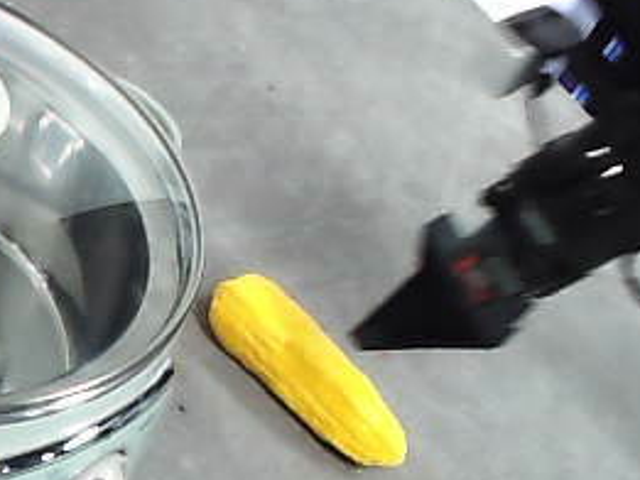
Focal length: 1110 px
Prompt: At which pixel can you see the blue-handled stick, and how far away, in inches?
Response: Not visible.

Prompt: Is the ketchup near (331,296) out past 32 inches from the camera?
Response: Not found.

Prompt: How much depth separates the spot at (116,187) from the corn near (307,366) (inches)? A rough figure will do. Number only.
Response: 4

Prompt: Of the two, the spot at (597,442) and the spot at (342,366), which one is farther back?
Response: spot at (597,442)

